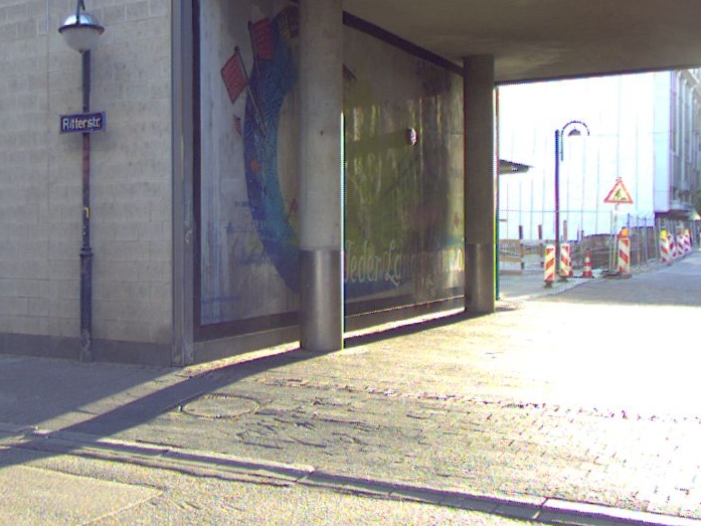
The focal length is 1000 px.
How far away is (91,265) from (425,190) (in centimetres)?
769

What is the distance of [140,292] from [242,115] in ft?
7.53

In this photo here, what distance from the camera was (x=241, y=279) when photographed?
36.3ft

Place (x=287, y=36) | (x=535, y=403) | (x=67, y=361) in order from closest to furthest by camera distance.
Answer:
(x=535, y=403) → (x=67, y=361) → (x=287, y=36)

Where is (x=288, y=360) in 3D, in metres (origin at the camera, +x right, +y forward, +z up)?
(-0.64, 10.30, -0.95)

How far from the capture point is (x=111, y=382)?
9109 millimetres

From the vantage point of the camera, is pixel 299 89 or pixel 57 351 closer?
pixel 57 351

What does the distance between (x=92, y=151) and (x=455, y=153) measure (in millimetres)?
9218

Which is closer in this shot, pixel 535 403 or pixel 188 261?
pixel 535 403

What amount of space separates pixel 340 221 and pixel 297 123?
178cm

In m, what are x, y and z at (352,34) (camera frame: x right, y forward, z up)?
(0.01, 13.99, 3.00)

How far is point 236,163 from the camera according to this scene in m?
11.0

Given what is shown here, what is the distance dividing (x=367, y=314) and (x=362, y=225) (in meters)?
1.21

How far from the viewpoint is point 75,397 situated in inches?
333

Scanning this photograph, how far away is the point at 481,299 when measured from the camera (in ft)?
58.5

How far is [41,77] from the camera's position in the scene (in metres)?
10.6

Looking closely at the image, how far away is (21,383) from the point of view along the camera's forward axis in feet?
29.3

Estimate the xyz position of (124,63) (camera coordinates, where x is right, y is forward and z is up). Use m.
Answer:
(-2.32, 10.13, 2.00)

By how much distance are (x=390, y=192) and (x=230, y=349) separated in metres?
5.28

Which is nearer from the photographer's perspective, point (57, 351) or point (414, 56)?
point (57, 351)

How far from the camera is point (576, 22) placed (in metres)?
15.9

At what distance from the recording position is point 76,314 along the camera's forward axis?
1047 cm

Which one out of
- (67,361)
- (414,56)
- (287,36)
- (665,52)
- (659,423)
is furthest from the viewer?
(665,52)
